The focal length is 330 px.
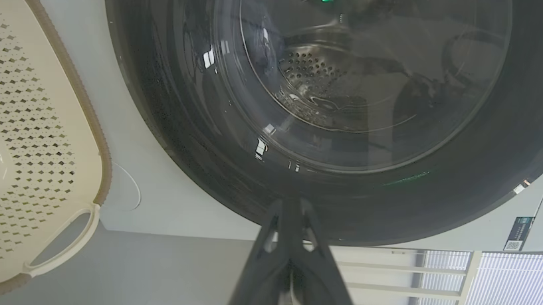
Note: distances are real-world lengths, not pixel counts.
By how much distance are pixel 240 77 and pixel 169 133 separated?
10.4 cm

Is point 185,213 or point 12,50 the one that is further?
point 185,213

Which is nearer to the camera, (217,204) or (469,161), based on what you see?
(469,161)

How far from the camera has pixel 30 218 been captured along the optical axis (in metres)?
0.446

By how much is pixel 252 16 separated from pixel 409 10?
0.169 meters

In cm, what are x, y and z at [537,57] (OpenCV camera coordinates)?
(24.4, -8.8, 27.7)

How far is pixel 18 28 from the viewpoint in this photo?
36.4 cm

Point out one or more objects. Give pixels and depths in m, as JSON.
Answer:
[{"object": "drum", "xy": [306, 60], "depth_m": 0.390}]

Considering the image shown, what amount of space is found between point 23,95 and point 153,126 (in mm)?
168

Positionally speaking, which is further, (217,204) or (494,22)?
(217,204)

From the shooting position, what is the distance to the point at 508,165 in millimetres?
327

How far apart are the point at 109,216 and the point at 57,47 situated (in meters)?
0.261

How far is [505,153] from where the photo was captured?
32.4 centimetres

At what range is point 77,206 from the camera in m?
0.449

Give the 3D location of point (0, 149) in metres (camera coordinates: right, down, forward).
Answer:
(-0.354, -0.004, 0.448)

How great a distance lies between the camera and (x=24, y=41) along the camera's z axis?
37.4 cm

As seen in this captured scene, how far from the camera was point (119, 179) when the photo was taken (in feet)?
1.601

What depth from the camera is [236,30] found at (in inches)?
14.74
